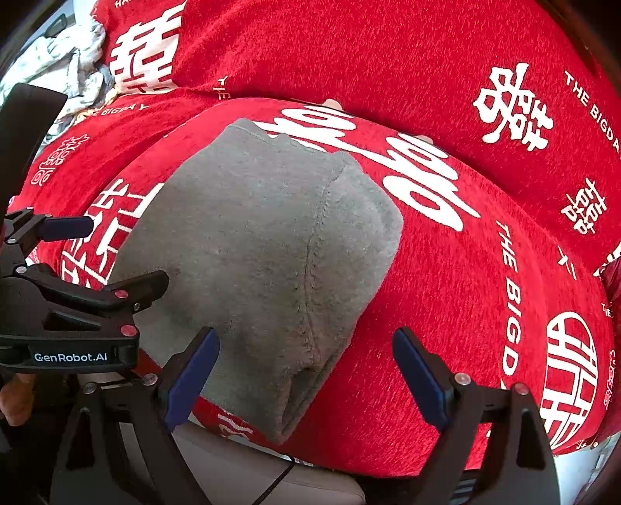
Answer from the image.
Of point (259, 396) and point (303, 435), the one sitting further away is point (303, 435).
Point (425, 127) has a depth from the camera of 0.367 meters.
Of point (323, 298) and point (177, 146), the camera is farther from point (177, 146).
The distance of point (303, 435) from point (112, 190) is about 0.389 meters.
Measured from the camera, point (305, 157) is 0.224 meters away.
